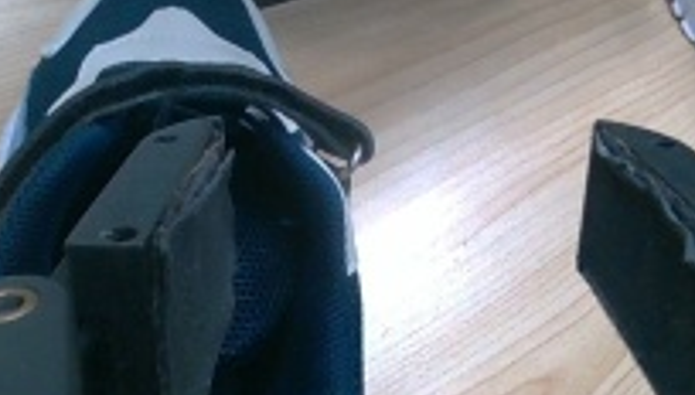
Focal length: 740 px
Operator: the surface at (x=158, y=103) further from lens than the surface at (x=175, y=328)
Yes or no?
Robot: yes
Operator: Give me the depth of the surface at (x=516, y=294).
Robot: approximately 26.0 cm
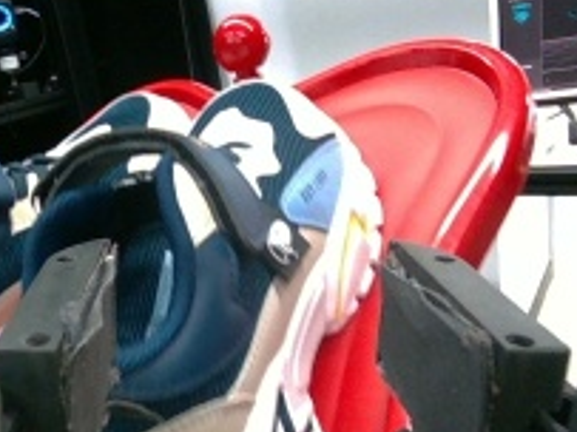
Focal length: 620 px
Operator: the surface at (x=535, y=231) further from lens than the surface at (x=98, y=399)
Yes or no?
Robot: yes
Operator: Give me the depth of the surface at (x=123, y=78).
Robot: approximately 153.9 cm
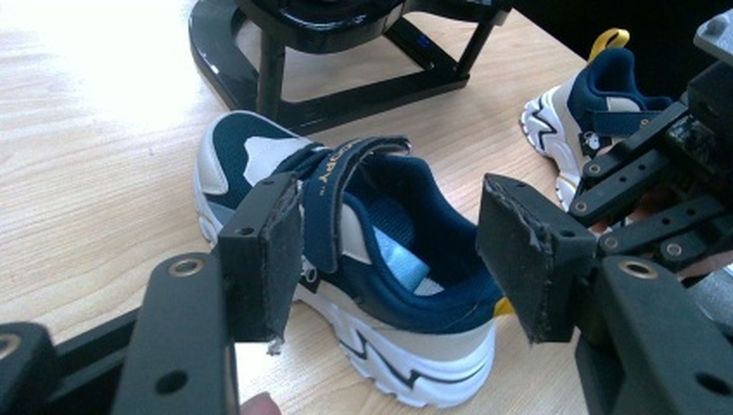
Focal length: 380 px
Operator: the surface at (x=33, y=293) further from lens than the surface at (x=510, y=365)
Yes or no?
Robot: no
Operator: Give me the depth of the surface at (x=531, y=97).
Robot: approximately 46.2 cm
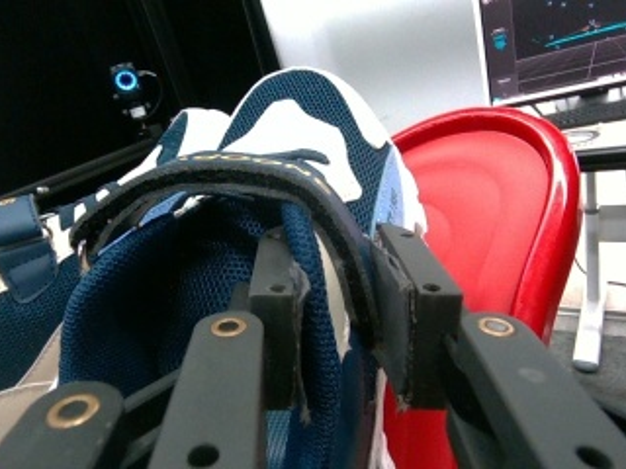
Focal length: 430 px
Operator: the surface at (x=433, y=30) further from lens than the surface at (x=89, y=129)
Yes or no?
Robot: yes
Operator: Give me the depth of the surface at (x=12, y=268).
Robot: approximately 17.3 cm
